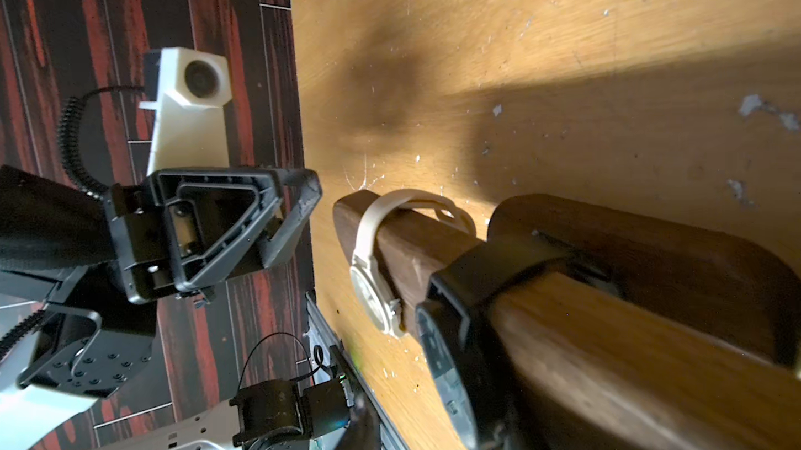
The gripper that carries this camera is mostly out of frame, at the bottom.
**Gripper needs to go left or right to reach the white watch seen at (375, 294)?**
From what I can see, left.

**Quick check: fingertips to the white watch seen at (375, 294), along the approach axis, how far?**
5.9 centimeters forward.

